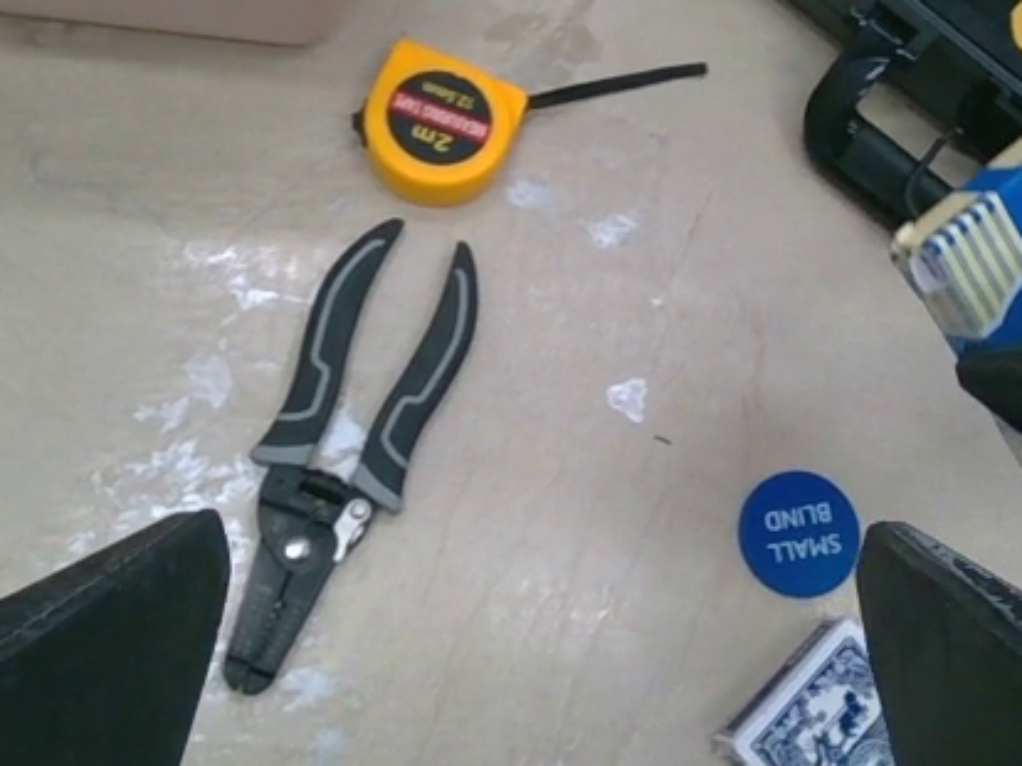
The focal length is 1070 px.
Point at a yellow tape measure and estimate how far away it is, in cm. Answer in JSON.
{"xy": [438, 122], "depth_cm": 40.8}
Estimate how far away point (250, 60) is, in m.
0.42
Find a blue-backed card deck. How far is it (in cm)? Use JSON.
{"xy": [808, 744], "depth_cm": 37.5}
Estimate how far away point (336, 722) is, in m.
0.36
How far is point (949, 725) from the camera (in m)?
0.11
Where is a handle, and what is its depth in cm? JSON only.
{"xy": [445, 344], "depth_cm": 39.5}
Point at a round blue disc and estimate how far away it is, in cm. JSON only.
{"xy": [801, 539], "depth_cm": 41.1}
